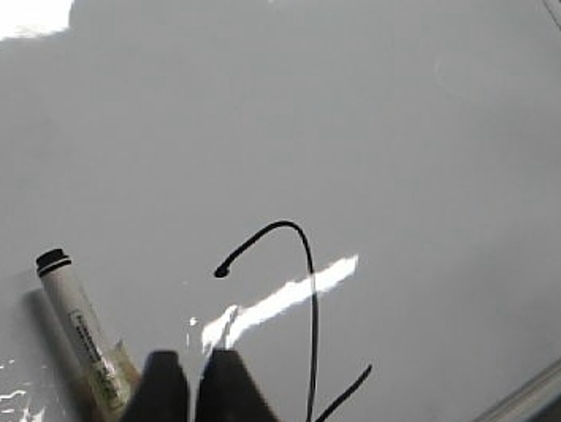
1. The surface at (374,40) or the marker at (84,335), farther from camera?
The surface at (374,40).
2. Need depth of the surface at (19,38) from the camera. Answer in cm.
37.4 cm.
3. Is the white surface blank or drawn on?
Drawn on
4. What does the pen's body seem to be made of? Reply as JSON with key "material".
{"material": "plastic"}
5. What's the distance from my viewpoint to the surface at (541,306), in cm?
53.2 cm.
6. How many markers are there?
There is one marker.
